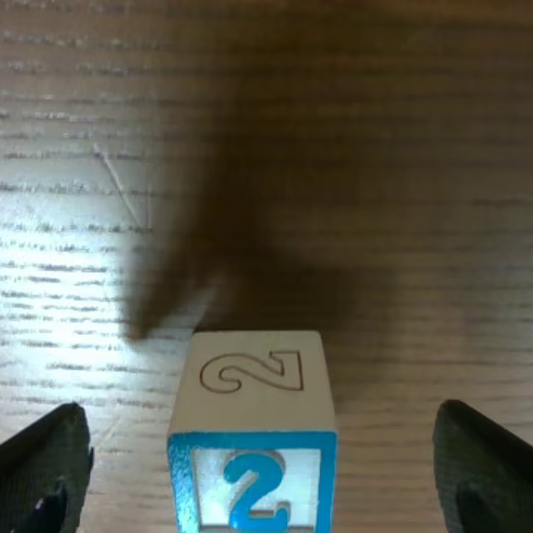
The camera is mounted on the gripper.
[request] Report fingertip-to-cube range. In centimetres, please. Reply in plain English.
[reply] The cube is 1.6 centimetres away.
